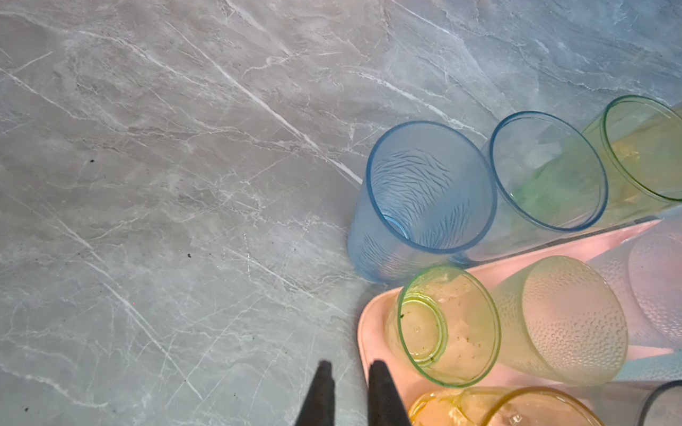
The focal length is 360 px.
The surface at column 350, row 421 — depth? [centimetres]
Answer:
It's roughly 29.6 cm from the lens.
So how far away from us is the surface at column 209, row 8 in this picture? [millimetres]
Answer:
Its depth is about 410 mm.
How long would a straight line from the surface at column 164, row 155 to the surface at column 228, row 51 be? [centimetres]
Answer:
The distance is about 13.4 cm.
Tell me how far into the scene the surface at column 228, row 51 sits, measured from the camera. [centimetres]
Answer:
Depth: 39.4 cm.
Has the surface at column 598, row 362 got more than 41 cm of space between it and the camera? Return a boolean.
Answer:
False
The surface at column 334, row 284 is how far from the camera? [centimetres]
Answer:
I'd estimate 32.7 cm.
